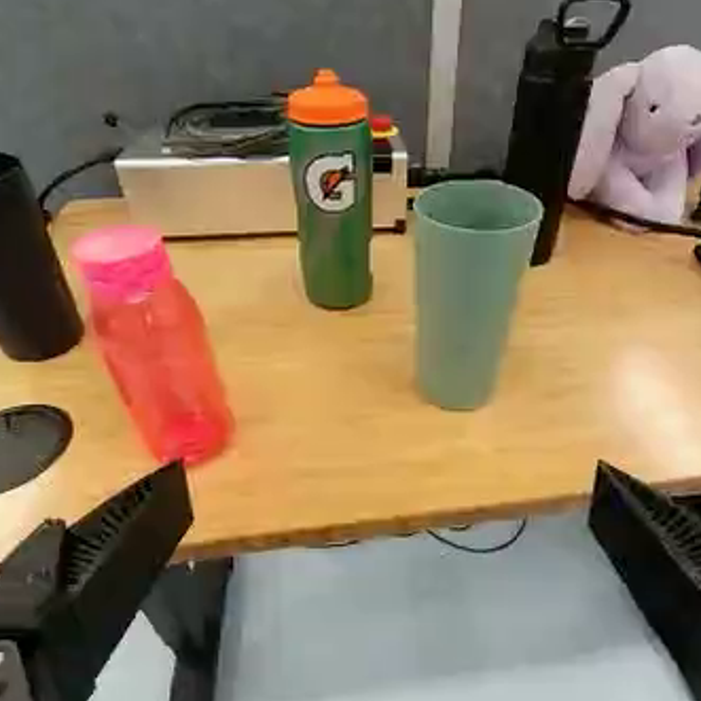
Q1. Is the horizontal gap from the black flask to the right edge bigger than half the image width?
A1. no

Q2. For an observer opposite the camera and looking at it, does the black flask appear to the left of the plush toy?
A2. no

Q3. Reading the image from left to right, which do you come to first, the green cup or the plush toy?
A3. the green cup

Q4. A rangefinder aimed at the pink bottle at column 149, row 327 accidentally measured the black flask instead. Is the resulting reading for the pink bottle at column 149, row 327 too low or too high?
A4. too high

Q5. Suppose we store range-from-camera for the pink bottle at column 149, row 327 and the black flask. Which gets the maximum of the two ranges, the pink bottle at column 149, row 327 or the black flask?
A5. the black flask

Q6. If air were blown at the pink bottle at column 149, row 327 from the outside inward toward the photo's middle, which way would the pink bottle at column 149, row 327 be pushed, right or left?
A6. right

